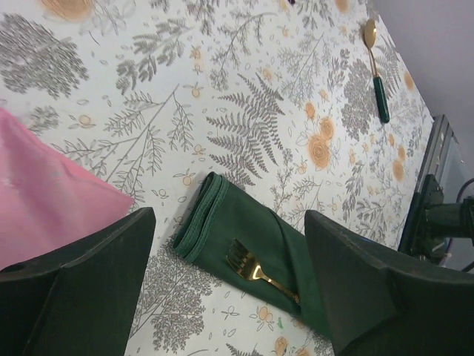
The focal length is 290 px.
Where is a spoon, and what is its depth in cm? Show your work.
Location: (369, 31)
Edges: (368, 21), (383, 122)
Apparent size = √((383 - 368)² + (122 - 21)²) = 102 px
Actual size ≈ 17.7 cm
Distance from the camera = focal length × actual size / apparent size = 290 × 17.7 / 102 = 50.3 cm
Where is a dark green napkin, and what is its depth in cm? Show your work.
Location: (226, 214)
Edges: (248, 292), (285, 223)
Apparent size = √((285 - 248)² + (292 - 223)²) = 78 px
Actual size ≈ 7.7 cm
Distance from the camera = focal length × actual size / apparent size = 290 × 7.7 / 78 = 28.6 cm
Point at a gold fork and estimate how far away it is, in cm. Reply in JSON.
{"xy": [242, 261], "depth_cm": 26.9}
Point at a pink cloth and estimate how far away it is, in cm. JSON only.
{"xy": [55, 203], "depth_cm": 18.6}
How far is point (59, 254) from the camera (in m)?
0.085
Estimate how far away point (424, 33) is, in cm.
57.3
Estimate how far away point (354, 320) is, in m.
0.091
